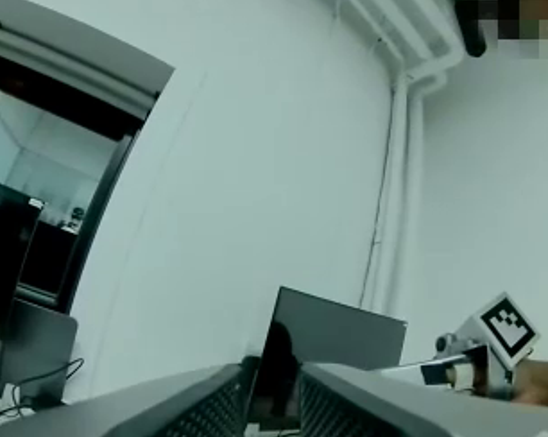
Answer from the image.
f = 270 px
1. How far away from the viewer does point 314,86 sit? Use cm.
Roughly 118.6 centimeters.
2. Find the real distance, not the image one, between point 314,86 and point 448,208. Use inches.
Estimated: 36.4 inches.
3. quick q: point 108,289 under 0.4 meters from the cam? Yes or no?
no
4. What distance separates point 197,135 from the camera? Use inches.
Point 197,135 sits about 33.1 inches away.
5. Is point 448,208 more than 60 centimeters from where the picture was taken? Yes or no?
yes
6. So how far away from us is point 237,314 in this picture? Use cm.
About 83.8 centimeters.
